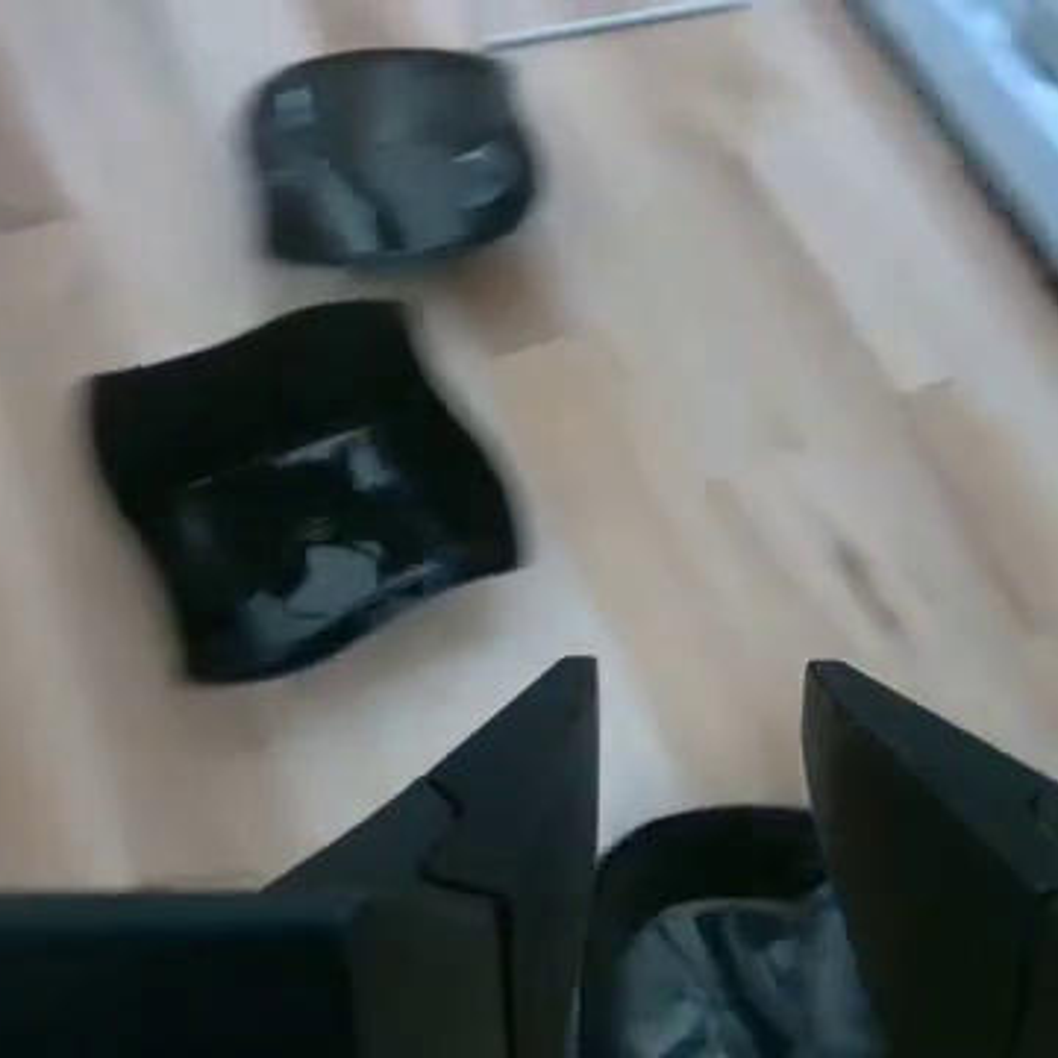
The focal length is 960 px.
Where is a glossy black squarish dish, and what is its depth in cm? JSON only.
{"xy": [301, 480], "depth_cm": 26.0}
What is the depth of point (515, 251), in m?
0.316
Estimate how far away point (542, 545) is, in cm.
27.4
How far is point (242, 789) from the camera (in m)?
0.228
